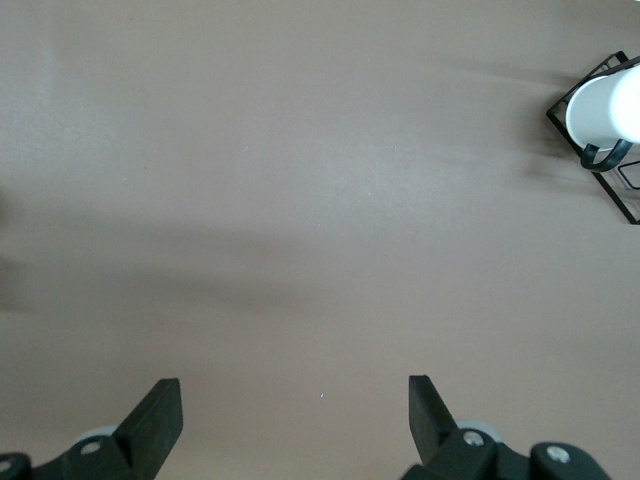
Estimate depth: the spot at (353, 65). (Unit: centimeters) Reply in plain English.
It's 55.5 centimeters away.
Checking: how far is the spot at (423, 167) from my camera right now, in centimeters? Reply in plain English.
57.5 centimeters or so.
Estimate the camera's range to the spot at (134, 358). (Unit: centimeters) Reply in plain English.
I'd estimate 60.4 centimeters.
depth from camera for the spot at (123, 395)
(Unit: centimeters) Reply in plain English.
The depth is 61.1 centimeters.
